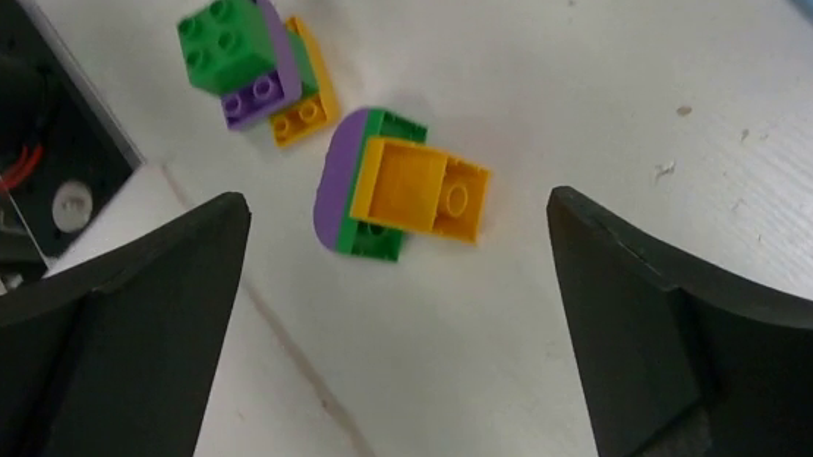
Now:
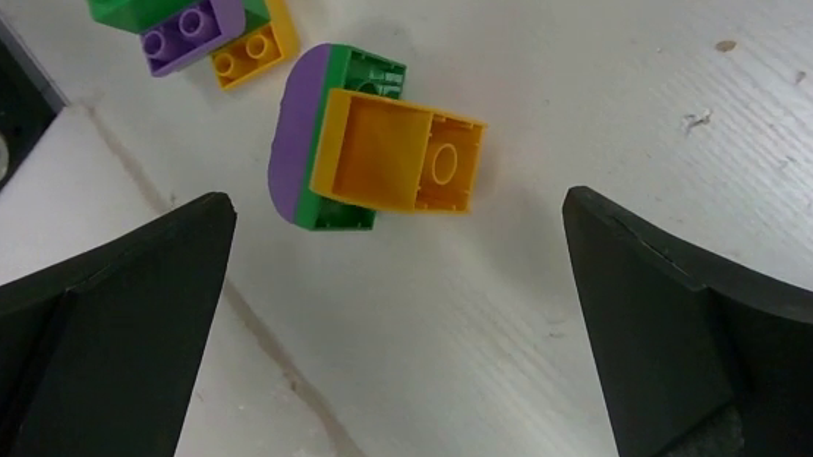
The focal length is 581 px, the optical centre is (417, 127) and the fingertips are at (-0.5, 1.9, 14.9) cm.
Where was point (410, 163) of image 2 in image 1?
[429, 194]
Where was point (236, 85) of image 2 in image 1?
[289, 144]
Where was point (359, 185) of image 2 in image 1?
[389, 212]
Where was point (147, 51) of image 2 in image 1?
[226, 111]
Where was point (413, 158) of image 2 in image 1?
[432, 191]
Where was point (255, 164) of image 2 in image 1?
[302, 211]
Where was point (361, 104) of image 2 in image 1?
[391, 149]
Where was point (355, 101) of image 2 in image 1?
[387, 146]
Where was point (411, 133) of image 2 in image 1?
[430, 171]
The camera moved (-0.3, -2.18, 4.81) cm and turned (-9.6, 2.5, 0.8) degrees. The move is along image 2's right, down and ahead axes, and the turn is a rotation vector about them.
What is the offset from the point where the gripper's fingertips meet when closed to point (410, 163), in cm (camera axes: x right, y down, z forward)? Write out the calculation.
Same point in image 1: (429, 194)
Lens distortion: small
Corrected for the turn = (429, 194) rotated by (9.6, -2.5, -0.8) degrees = (404, 96)
Disparity in y = 96 - 163 = -67 px
Pixels from centre = 96 - 127 = -31 px
Depth = (focal length * move down - pixels from centre * move ahead) / disparity = (581 * (-2.18) - (-31) * 4.81) / (-67) = (-1266.58 - (-149.11)) / (-67) = -1117.47 / (-67) = 16.7 cm
Right of the camera = (x - centre x) * depth / focal length = (410 - 417) * 16.7 / 581 = -0.2 cm
Down from the camera = (y - centre y) * depth / focal length = (163 - 127) * 16.7 / 581 = 1.0 cm
Offset = (right, down, depth) - fingertips = (-0.2, 1.0, 16.7) - (-0.5, 1.9, 14.9) = (0.3, -0.9, 1.8) cm
Would closing now pinch that exact spot? no
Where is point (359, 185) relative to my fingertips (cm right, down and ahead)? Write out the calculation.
Same point in image 1: (389, 212)
Lens distortion: small
Corrected for the turn = (389, 212) rotated by (9.6, -2.5, -0.8) degrees = (364, 115)
Disparity in y = 115 - 185 = -70 px
Pixels from centre = 115 - 127 = -12 px
Depth = (focal length * move down - pixels from centre * move ahead) / disparity = (581 * (-2.18) - (-12) * 4.81) / (-70) = (-1266.58 - (-57.72)) / (-70) = -1208.86 / (-70) = 17.3 cm
Right of the camera = (x - centre x) * depth / focal length = (359 - 417) * 17.3 / 581 = -1.7 cm
Down from the camera = (y - centre y) * depth / focal length = (185 - 127) * 17.3 / 581 = 1.7 cm
Offset = (right, down, depth) - fingertips = (-1.7, 1.7, 17.3) - (-0.5, 1.9, 14.9) = (-1.2, -0.2, 2.4) cm
Would closing now pinch that exact spot? no
